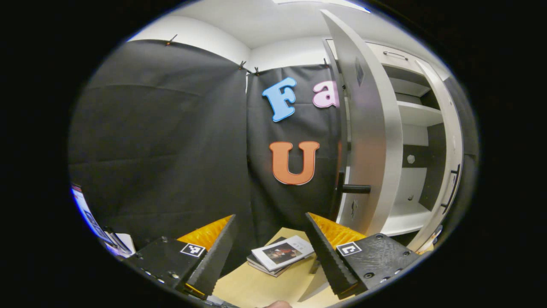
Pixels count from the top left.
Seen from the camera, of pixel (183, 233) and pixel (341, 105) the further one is pixel (183, 233).
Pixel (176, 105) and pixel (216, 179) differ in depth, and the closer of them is pixel (176, 105).
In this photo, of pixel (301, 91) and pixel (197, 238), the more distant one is pixel (301, 91).
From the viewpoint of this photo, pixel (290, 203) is 910 mm away.
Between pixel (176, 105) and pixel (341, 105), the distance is 688 mm.
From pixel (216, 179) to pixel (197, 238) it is 674 mm.
